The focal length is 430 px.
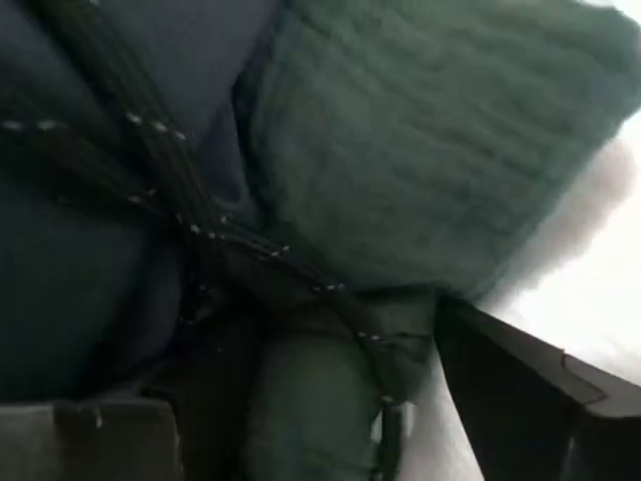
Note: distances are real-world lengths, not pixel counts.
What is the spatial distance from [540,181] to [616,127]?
0.016 metres

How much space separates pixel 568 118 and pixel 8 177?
3.63 inches

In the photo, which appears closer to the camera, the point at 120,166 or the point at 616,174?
the point at 120,166

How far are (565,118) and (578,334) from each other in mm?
49

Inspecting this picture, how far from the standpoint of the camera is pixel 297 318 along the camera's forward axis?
3.90 inches

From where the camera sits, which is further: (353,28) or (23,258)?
(353,28)

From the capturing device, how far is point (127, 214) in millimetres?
69

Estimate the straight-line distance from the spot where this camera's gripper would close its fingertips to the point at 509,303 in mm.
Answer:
41

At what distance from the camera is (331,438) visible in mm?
96

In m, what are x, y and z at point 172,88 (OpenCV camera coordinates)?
(-0.023, -0.024, 0.066)

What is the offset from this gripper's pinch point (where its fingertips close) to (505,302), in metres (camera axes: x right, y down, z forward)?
(0.040, -0.003, 0.001)

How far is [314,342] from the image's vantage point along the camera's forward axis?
100mm

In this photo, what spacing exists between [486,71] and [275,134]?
4.2cm

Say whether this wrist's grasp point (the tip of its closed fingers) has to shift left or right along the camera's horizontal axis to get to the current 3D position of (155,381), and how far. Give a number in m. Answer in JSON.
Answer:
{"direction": "left", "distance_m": 0.031}

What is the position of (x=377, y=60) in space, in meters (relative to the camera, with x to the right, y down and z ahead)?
(0.011, -0.034, 0.083)

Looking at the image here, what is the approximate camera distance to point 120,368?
0.080 meters

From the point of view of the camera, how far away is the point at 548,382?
6.5 centimetres

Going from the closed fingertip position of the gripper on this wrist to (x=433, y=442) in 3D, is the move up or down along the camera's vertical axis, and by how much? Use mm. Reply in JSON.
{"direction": "down", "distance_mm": 34}

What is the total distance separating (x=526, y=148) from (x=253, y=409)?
0.078 metres

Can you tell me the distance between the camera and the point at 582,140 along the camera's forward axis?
0.083 metres

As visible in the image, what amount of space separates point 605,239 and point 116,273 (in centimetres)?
10.3

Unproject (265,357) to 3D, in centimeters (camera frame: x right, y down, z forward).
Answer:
(-1.3, 2.7, 9.9)

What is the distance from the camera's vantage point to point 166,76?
2.56 inches

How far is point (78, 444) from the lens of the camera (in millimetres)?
36

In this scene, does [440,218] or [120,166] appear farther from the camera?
[440,218]
